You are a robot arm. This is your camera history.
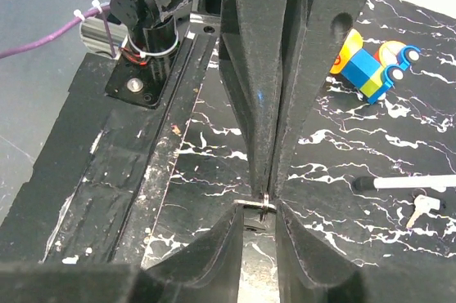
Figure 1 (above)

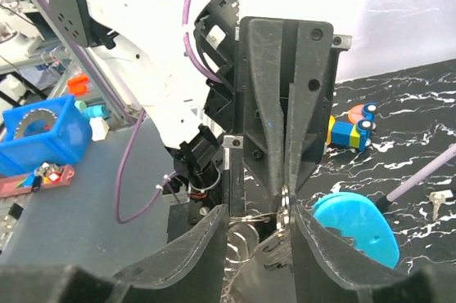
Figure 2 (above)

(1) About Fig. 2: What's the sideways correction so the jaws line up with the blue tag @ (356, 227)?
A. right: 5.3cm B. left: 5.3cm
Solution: A.
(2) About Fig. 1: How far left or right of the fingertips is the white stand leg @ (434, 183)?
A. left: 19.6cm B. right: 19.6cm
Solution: B.
